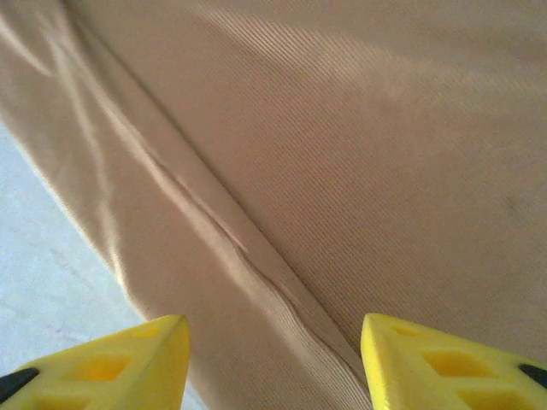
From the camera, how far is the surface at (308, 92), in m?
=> 0.15
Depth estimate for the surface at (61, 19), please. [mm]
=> 177
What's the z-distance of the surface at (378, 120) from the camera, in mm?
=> 144
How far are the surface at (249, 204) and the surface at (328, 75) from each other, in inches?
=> 3
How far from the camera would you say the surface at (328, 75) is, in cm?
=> 15
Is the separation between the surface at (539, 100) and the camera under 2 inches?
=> No.
